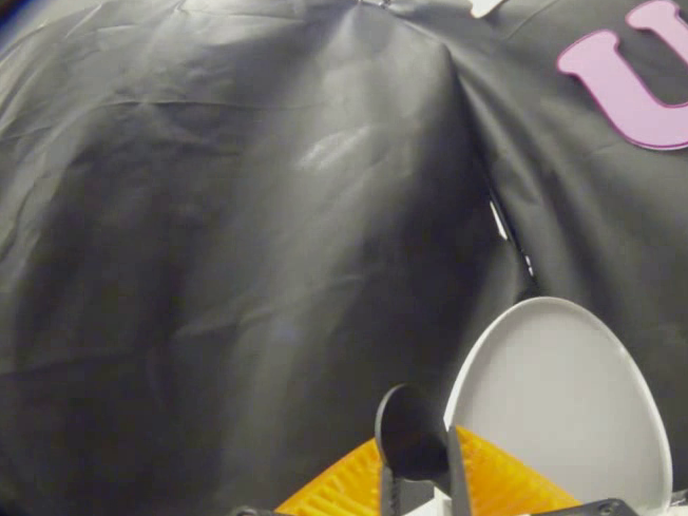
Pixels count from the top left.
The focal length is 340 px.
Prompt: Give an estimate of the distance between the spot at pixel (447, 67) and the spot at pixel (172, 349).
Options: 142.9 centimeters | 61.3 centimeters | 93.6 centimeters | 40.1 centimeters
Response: 93.6 centimeters

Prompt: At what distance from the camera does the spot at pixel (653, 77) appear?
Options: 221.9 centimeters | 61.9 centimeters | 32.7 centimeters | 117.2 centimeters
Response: 32.7 centimeters

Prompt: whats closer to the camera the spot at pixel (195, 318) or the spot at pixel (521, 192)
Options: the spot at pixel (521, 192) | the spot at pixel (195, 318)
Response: the spot at pixel (195, 318)

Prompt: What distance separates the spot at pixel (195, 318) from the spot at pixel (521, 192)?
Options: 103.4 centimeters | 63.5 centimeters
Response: 63.5 centimeters

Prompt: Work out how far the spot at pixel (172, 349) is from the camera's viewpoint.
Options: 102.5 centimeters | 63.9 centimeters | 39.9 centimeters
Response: 39.9 centimeters

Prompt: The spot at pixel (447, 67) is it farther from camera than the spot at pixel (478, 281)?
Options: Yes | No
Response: Yes

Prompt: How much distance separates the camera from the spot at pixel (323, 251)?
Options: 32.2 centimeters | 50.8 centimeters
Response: 50.8 centimeters

